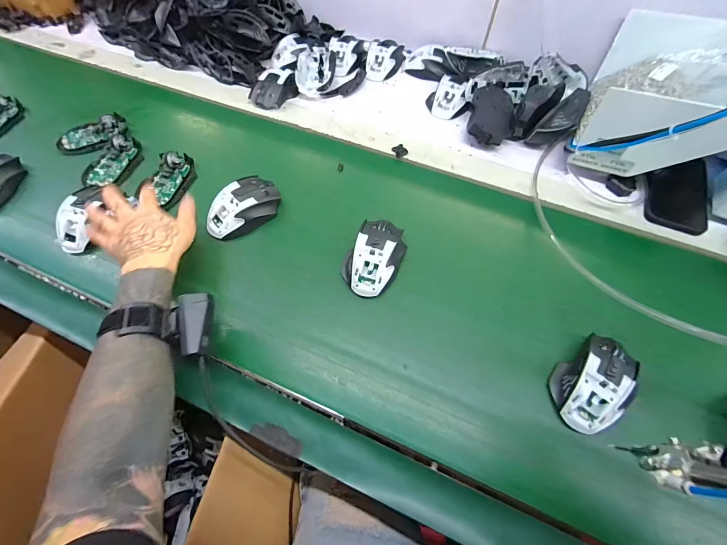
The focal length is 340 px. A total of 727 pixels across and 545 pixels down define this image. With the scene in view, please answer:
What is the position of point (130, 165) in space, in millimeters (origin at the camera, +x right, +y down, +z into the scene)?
(-394, -181, 571)

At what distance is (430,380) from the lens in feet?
1.353

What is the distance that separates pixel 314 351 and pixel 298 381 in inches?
1.65

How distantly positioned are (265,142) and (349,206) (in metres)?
0.198

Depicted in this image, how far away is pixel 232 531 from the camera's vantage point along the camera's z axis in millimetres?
466

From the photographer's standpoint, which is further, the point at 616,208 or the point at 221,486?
the point at 616,208

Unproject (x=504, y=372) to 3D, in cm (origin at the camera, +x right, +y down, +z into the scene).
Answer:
(17.6, 12.6, 42.3)

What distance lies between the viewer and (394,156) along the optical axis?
0.570 meters

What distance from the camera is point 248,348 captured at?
1.383 feet

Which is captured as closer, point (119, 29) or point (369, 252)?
point (369, 252)

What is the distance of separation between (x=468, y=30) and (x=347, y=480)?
30.14 inches

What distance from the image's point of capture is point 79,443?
10.24 inches

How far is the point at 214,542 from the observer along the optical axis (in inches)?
17.73

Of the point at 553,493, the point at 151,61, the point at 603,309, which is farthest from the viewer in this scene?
the point at 151,61

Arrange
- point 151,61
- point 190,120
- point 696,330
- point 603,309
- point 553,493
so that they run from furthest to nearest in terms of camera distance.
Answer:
point 151,61
point 190,120
point 603,309
point 553,493
point 696,330

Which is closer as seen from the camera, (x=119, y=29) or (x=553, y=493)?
(x=553, y=493)

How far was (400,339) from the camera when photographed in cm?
44.7

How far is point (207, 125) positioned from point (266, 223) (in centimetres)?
25.2

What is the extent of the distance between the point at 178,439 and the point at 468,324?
69.5 centimetres

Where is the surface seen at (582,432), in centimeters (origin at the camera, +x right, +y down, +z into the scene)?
(24.3, 17.9, 37.5)

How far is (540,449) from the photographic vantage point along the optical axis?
382mm

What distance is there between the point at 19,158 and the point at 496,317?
81.7 cm

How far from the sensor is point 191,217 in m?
0.465
